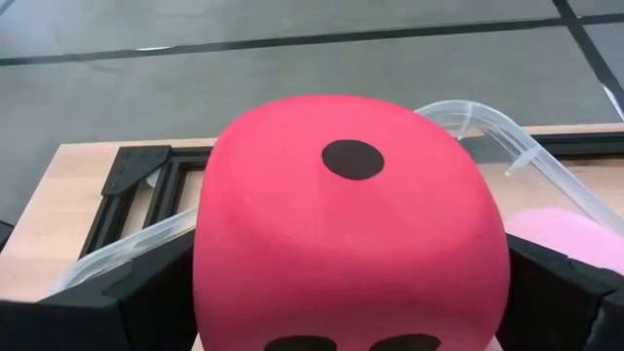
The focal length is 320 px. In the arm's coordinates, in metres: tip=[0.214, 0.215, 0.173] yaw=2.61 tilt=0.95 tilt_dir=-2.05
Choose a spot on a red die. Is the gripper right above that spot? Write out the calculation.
Red die: at (351, 224)
Where the gripper would land: (343, 233)
Gap right in the picture ~ 0.001 m
Gap up in the picture ~ -0.014 m, ignoring height (the point only appears above the landing spot because of the viewpoint)
Picture right, in the arm's axes = (cos(yaw), sin(yaw)) = (cos(2.61), sin(2.61)) = (-0.862, 0.507)
Picture up, in the arm's axes = (-sin(yaw), cos(yaw)) = (-0.507, -0.862)
Move = gap right * picture right + gap up * picture up = 0.001 * (-0.862, 0.507) + (-0.014) * (-0.507, -0.862) = (0.006, 0.013) m
Goal = tip + move = (0.214, 0.215) + (0.006, 0.013) = (0.220, 0.228) m
Distance to move = sqrt(0.006**2 + 0.013**2) = 0.014 m
Lined up (within 0.02 m)? 0.014 < 0.02, so yes
